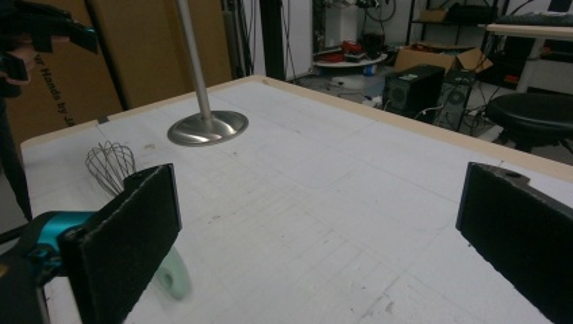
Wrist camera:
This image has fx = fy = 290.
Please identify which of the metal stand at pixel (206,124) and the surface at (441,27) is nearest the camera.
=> The nearer one is the metal stand at pixel (206,124).
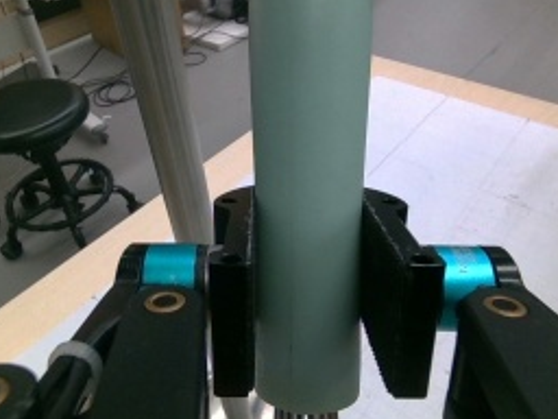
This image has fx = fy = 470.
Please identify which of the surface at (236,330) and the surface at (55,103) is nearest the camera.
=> The nearer one is the surface at (236,330).
